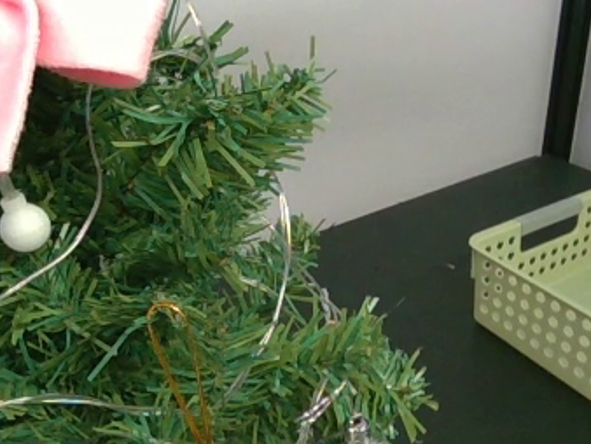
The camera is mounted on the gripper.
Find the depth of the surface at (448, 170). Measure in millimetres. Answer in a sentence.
The surface at (448, 170) has a depth from the camera of 932 millimetres.

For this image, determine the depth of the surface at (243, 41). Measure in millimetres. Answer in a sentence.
The depth of the surface at (243, 41) is 699 millimetres.

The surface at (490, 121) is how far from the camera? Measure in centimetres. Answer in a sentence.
The range from the camera to the surface at (490, 121) is 93.9 centimetres.

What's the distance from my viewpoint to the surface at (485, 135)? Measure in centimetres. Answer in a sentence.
The surface at (485, 135) sits 94.6 centimetres from the camera.

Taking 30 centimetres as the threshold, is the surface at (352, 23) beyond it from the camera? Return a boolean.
true

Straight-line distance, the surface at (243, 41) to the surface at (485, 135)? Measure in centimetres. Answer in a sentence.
The surface at (243, 41) and the surface at (485, 135) sit about 40.0 centimetres from each other.

